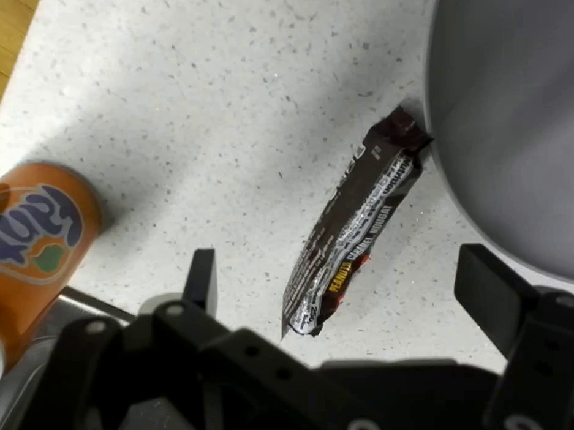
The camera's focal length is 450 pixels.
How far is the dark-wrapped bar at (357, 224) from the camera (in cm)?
21.8
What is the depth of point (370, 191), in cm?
20.5
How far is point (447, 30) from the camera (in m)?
0.190
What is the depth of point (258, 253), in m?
0.258
